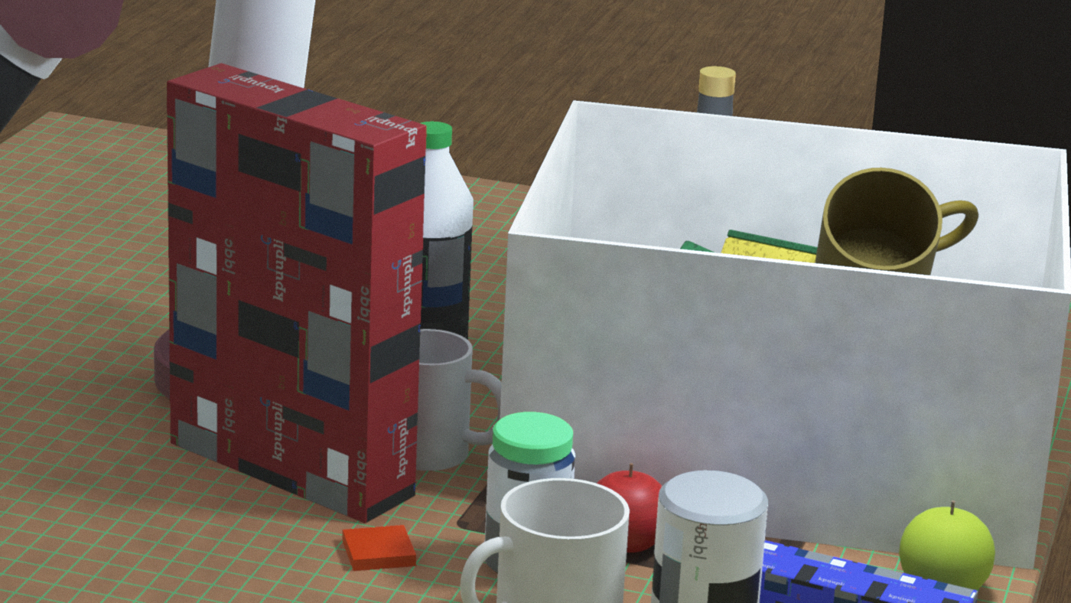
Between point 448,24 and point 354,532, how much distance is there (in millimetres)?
4086

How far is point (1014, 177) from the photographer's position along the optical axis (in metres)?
2.135

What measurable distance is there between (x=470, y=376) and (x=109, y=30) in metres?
0.381

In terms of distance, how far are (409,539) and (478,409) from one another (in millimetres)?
242

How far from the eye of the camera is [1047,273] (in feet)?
6.921

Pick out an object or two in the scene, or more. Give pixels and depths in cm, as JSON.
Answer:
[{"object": "box", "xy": [295, 287], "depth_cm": 192.6}]

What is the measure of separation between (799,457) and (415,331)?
29.5cm

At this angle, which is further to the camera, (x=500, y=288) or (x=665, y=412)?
(x=500, y=288)

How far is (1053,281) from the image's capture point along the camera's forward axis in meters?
2.008

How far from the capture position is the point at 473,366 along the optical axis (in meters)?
2.218

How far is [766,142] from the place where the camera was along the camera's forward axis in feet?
7.083

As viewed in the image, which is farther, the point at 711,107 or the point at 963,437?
the point at 711,107

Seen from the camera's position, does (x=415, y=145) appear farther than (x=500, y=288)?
No

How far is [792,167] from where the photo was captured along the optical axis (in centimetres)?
216.3

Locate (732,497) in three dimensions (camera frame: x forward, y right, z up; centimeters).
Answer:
(178.5, 13.3, -13.2)

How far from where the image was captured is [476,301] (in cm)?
234.3

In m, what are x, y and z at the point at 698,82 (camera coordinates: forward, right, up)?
(5.640, 0.346, 0.466)

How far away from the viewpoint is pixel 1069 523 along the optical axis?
3876 millimetres
